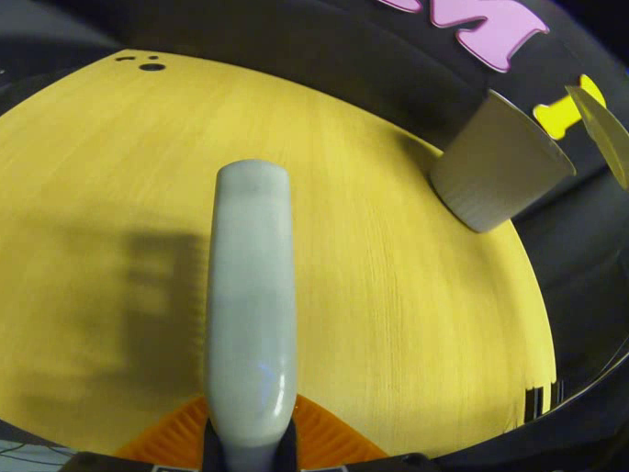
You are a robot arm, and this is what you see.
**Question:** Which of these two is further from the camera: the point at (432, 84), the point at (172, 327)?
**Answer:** point at (432, 84)

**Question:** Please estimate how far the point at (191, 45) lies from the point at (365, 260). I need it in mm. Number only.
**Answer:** 525

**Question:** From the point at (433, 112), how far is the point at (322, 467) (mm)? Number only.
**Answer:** 630

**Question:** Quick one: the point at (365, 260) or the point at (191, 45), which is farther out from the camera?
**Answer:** point at (191, 45)

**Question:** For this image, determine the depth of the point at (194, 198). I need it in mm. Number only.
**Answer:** 239

